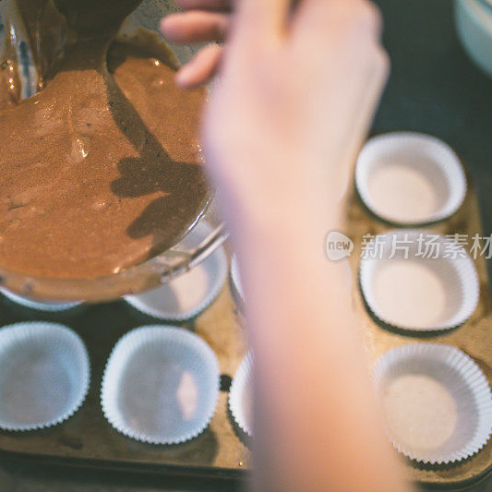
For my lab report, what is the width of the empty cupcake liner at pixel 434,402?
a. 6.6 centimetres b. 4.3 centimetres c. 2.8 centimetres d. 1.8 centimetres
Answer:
a. 6.6 centimetres
